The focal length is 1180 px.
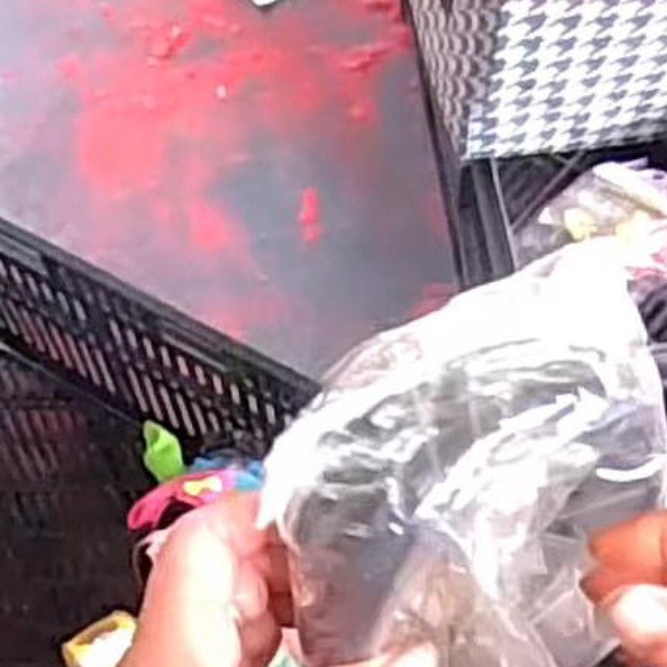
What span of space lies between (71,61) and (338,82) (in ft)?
0.857

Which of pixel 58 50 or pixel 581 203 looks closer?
pixel 581 203

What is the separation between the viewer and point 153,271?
102.1 cm

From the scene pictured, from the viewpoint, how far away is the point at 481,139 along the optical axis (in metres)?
0.795

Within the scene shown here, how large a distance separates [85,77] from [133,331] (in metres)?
0.456

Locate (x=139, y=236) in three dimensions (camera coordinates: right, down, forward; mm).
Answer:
(-169, -84, 1040)

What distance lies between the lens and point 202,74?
1149mm

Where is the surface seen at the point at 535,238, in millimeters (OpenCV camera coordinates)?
(132, -62, 773)

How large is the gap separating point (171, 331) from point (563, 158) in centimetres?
29.6

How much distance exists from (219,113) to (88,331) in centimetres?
36.6

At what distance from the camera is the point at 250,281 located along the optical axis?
101.8cm

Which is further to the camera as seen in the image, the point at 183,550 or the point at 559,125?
the point at 559,125

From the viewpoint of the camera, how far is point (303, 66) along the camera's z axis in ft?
3.749

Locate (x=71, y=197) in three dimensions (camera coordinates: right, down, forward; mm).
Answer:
(-233, -120, 1059)

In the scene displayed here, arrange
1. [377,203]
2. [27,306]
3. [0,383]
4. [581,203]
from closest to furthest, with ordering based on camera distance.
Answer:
[581,203] → [27,306] → [0,383] → [377,203]

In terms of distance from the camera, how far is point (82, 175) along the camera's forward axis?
42.25 inches

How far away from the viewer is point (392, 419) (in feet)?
1.008

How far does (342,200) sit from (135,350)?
0.324 metres

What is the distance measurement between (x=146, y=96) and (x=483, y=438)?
2.940ft

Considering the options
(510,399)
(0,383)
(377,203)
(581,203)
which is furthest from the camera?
(377,203)

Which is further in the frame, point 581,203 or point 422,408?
point 581,203

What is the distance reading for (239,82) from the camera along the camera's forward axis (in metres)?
1.140

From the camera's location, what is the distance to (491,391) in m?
0.306
